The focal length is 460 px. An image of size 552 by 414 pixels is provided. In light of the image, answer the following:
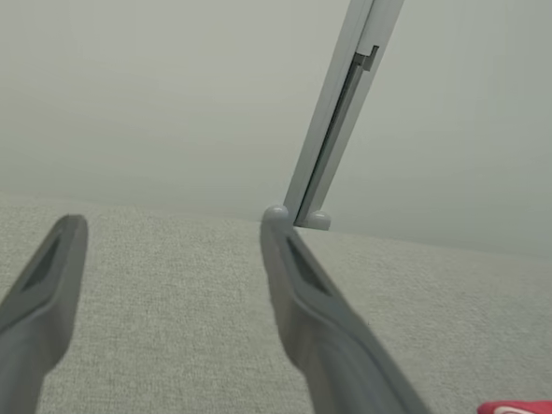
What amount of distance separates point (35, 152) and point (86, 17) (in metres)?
0.210

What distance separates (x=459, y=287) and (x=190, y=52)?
1.398ft

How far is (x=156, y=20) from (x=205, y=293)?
1.377ft

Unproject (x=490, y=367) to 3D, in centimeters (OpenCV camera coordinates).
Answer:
(13.3, 10.1, 31.6)

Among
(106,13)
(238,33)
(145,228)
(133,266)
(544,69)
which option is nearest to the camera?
(133,266)

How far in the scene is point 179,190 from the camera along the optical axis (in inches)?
27.45

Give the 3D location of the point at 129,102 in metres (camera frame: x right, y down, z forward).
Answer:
(-0.204, -0.148, 0.616)

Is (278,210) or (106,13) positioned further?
(278,210)

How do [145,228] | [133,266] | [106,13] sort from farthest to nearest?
[106,13]
[145,228]
[133,266]

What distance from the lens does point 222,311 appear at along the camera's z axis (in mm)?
291

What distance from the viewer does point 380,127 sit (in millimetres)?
721

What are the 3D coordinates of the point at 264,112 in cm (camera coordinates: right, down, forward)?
(-1.7, -13.7, 66.8)

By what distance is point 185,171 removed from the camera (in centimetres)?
68.4

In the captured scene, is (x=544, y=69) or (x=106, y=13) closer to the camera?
(x=106, y=13)

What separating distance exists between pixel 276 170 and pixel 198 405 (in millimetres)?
520

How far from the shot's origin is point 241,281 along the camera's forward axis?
326 millimetres

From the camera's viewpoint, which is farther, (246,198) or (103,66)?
(246,198)

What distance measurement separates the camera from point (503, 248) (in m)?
0.876

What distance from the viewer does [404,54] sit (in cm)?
67.3

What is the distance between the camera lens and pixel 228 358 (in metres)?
0.257

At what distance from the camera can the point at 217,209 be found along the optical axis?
726 millimetres

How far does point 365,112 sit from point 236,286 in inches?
18.03

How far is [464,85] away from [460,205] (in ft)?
0.668
